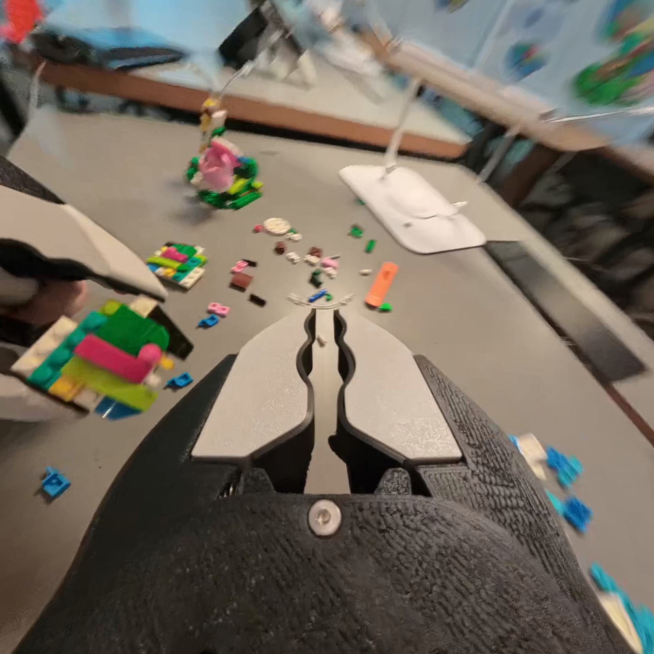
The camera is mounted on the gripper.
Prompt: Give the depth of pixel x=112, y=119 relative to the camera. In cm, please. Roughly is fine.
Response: 38 centimetres

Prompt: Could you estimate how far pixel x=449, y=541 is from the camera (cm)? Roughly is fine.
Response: 5 centimetres

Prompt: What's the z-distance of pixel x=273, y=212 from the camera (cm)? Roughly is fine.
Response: 35 centimetres

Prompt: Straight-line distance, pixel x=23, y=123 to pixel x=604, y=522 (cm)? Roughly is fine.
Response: 80 centimetres

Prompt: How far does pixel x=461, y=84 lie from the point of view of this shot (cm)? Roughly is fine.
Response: 32 centimetres

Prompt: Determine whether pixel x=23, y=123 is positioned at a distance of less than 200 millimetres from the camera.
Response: No

